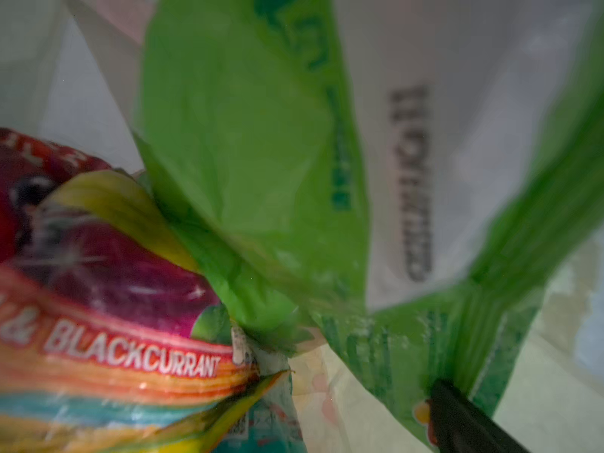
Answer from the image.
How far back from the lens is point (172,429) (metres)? ~0.067 metres.
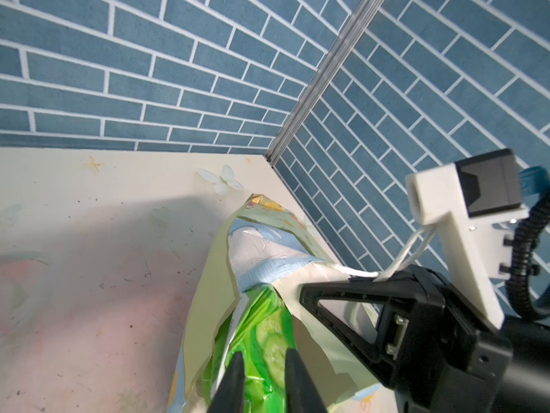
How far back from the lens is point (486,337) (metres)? ~0.117 metres.
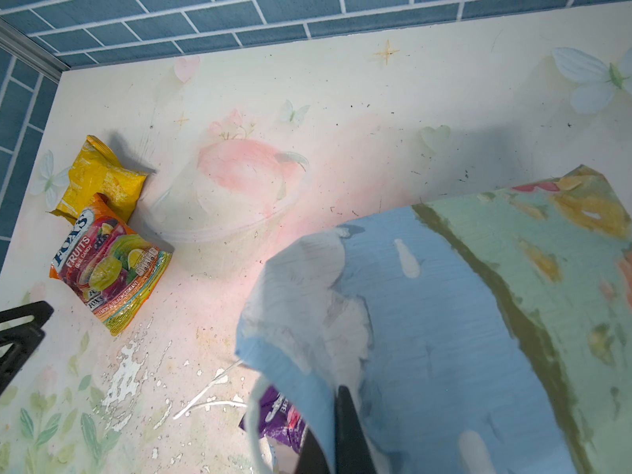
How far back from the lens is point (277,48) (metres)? ~0.429 metres.
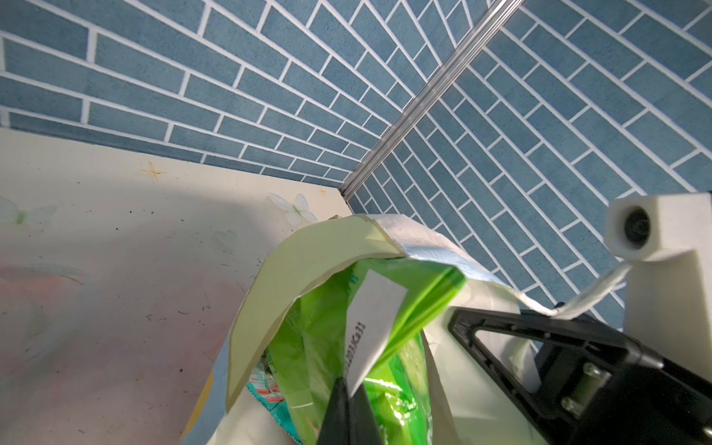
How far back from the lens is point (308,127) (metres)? ~0.523 metres.
